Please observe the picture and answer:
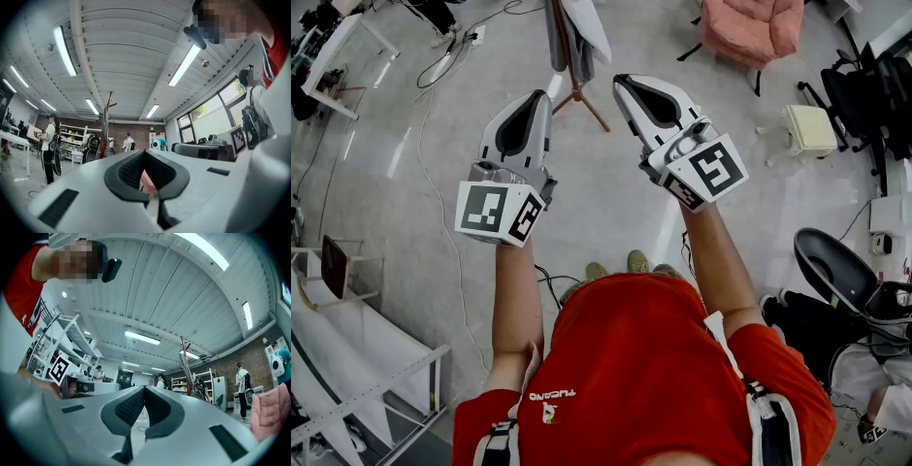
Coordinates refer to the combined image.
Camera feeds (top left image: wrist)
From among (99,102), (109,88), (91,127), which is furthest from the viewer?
(91,127)

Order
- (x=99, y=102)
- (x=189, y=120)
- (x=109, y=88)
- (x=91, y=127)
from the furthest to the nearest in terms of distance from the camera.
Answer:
(x=91, y=127)
(x=189, y=120)
(x=99, y=102)
(x=109, y=88)

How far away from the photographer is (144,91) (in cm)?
243.5

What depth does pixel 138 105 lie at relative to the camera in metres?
3.326

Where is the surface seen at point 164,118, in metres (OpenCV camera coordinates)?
(1.328, 0.179, 4.784)

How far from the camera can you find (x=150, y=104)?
3.220 m

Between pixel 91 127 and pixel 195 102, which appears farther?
pixel 91 127

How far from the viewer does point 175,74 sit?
1430 mm

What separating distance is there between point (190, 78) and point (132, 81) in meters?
1.844

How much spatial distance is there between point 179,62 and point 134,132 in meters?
4.078

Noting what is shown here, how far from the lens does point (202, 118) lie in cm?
268.7

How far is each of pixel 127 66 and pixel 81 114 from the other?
405.0cm

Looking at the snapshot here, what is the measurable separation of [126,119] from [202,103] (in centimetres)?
429.4

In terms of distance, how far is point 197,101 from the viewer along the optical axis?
258.2 centimetres

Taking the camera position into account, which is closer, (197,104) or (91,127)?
(197,104)

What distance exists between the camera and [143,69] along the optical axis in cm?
163.4

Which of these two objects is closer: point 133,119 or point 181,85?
point 181,85

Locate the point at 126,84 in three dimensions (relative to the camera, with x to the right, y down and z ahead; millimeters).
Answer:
(-624, -1022, 2084)

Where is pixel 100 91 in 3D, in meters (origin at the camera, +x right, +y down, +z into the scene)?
(-1.636, -0.914, 2.237)

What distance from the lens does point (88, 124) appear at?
3.905 meters

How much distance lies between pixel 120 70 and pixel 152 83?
1040mm

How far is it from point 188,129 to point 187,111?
37.95 inches

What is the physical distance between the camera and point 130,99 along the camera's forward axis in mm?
2824
